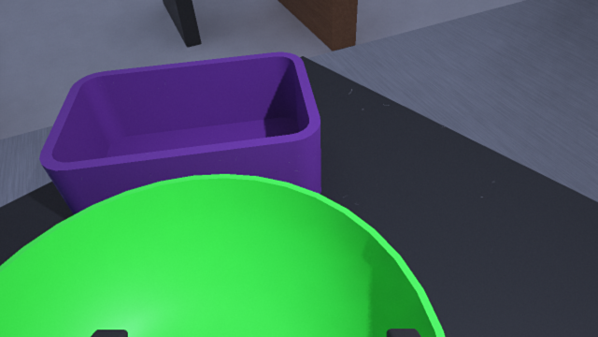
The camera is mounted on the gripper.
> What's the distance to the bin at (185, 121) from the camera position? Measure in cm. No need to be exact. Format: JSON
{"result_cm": 35}
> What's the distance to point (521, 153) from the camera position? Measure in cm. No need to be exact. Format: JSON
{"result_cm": 32}
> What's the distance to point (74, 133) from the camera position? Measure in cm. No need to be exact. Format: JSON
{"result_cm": 28}
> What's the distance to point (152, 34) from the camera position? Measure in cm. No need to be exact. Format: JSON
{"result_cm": 195}
